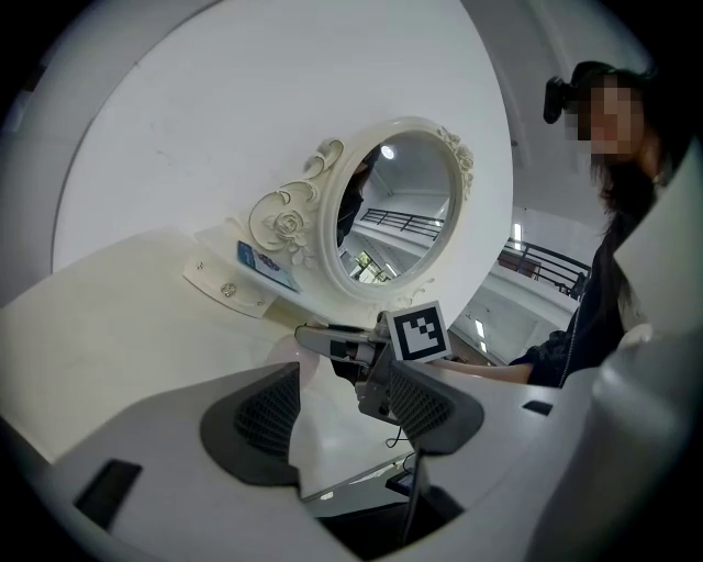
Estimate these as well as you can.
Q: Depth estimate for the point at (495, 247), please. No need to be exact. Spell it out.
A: Ninety-one centimetres.
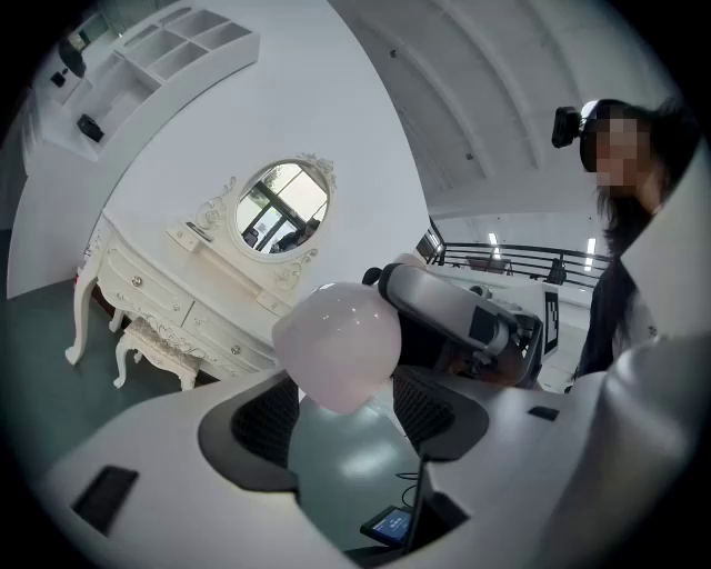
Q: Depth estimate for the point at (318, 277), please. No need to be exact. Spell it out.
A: Ninety-eight centimetres.
